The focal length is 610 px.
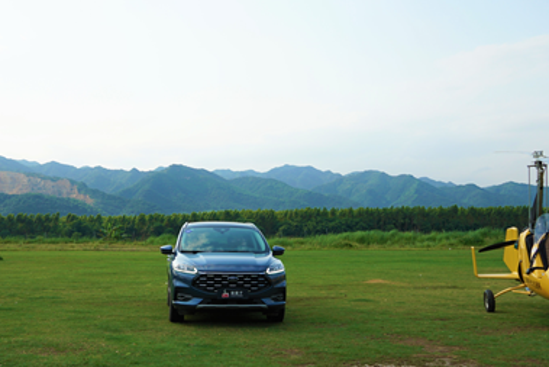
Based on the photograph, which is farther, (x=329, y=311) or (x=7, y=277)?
(x=7, y=277)

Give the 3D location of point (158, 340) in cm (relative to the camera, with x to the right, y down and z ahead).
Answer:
(-176, 237, 919)

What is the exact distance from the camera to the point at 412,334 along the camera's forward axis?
10146 millimetres

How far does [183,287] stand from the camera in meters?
10.6

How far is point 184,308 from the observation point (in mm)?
10631

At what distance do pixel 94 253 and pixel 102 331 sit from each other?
32504mm

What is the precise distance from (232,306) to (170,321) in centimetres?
134

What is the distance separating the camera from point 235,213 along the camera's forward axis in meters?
69.1

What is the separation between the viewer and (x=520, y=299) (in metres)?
15.5

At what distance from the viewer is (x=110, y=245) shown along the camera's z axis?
52.9 m

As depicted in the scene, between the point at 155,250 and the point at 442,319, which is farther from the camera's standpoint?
the point at 155,250

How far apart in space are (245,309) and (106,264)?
59.4 ft

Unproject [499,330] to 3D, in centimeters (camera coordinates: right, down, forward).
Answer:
(375, 246, 1086)

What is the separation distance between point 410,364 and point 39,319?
6724 mm

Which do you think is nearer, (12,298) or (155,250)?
(12,298)

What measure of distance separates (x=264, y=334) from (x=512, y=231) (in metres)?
6.56

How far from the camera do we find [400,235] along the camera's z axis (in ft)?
174

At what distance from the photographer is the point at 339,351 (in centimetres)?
859

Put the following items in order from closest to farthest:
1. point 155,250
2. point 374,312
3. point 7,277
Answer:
point 374,312, point 7,277, point 155,250

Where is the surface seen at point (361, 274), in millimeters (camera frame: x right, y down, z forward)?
(2954, 3154, 21693)

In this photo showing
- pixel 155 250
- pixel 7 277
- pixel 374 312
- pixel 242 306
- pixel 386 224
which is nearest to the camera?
pixel 242 306

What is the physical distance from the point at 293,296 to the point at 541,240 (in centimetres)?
593

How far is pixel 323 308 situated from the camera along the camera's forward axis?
1317 centimetres
